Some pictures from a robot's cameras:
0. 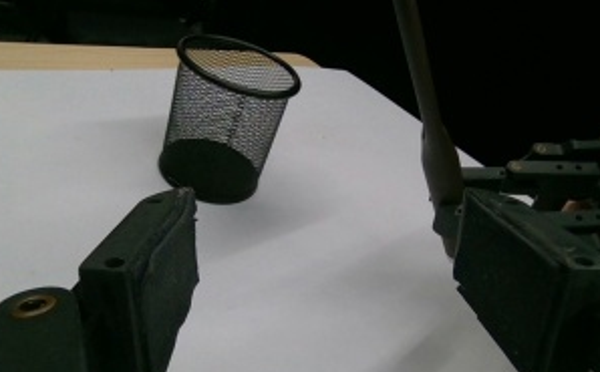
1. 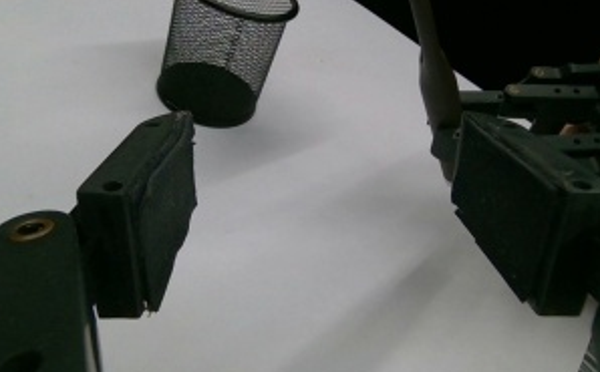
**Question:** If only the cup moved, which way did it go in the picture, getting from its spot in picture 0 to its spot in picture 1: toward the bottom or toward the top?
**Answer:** toward the top

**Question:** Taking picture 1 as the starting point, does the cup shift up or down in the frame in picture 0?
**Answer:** down

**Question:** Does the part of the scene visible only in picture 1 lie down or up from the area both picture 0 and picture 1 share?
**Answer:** down

